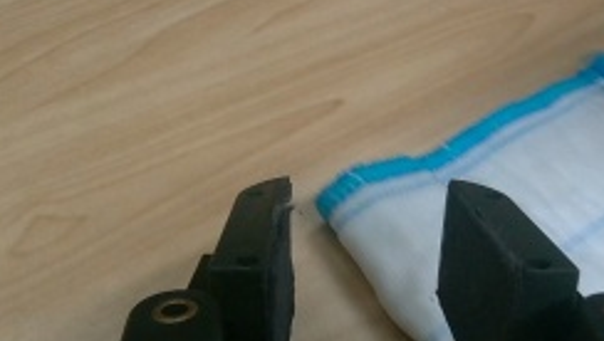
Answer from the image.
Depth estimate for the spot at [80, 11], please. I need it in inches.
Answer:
8.4 inches
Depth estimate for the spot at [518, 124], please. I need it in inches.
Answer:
7.3 inches
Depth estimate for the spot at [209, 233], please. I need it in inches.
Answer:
6.1 inches
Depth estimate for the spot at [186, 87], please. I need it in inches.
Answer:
7.5 inches
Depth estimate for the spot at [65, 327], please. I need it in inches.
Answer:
5.4 inches
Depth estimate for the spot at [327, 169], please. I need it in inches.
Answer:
6.8 inches
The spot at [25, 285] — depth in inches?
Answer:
5.7 inches
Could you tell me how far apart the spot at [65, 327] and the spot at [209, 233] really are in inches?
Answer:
1.8 inches
